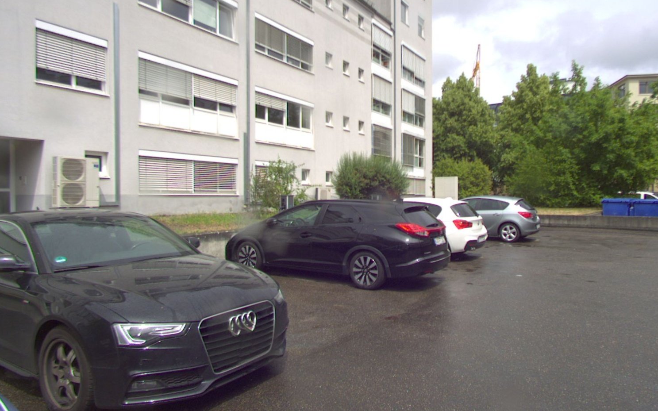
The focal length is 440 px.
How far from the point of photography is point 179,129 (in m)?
15.8

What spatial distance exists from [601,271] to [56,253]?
9.36 meters

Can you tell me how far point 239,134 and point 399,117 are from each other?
15.5m

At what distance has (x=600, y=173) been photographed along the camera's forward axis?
24042 millimetres

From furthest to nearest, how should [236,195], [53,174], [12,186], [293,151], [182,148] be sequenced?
1. [293,151]
2. [236,195]
3. [182,148]
4. [12,186]
5. [53,174]

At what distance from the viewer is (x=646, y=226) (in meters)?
15.9

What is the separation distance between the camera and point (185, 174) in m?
16.0

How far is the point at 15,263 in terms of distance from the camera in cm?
367

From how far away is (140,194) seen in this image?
1464cm

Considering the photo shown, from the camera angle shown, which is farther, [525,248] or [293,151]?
[293,151]

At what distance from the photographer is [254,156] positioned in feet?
61.2

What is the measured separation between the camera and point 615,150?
2410cm

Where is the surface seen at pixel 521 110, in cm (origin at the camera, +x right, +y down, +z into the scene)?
(1933, -924, 4307)

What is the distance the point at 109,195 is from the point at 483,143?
1391 inches

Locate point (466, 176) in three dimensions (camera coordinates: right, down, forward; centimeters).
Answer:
(905, -185, 2850)

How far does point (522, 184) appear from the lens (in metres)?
26.2

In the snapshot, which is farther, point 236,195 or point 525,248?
point 236,195

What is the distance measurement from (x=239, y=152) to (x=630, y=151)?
20986 mm

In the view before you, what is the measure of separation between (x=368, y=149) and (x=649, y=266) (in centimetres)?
1883

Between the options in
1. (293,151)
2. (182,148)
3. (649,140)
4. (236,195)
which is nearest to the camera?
(182,148)

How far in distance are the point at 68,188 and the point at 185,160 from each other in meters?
4.31

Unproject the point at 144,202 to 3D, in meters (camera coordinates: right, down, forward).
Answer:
(-5.88, -0.08, 14.59)
